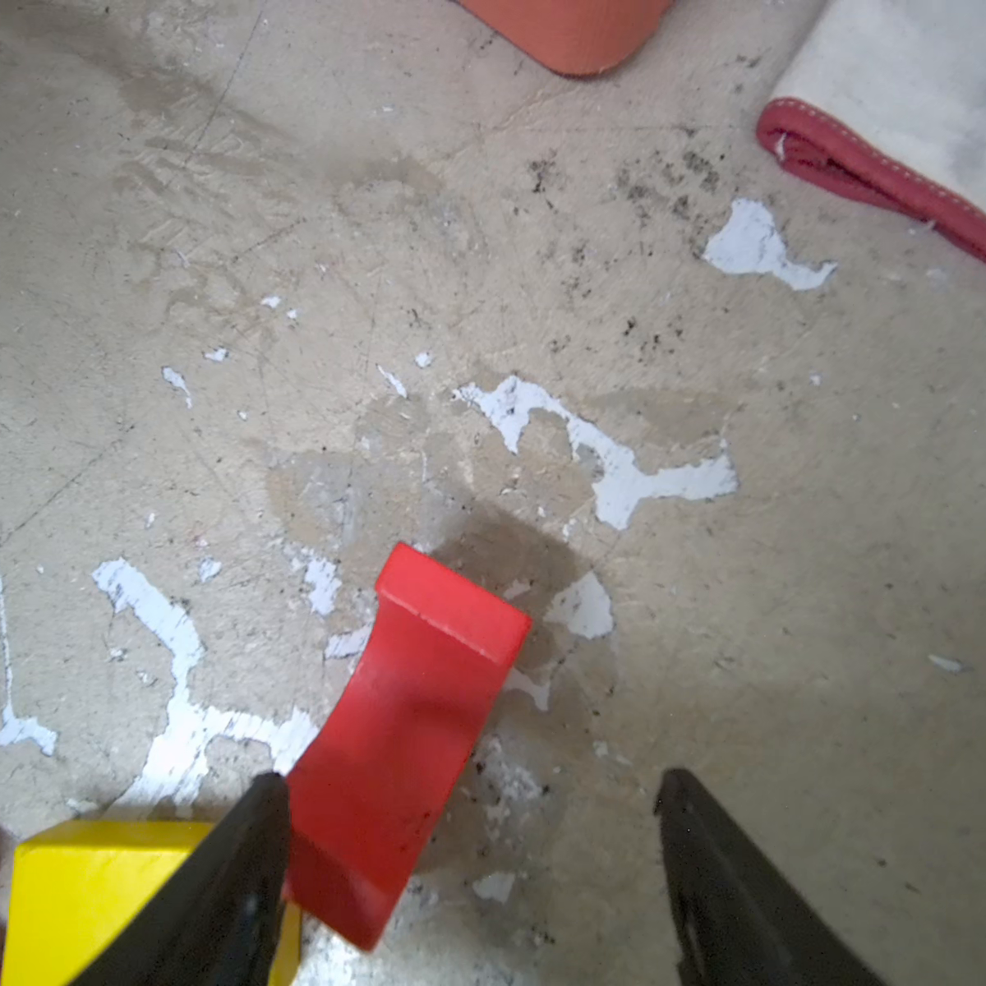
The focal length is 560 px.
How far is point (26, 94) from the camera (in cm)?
17.5
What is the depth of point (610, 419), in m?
0.14
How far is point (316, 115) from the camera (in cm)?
16.4
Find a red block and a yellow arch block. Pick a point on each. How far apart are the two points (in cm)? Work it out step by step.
Red block: at (382, 765), depth ≈ 11.5 cm
Yellow arch block: at (91, 871), depth ≈ 11.6 cm
Gap across the image ≈ 6.5 cm
Depth gap = 11.6 - 11.5 = 0.1 cm
Total distance = √(gap across the image² + depth gap²) = √(6.5² + 0.1²) = 6.5 cm
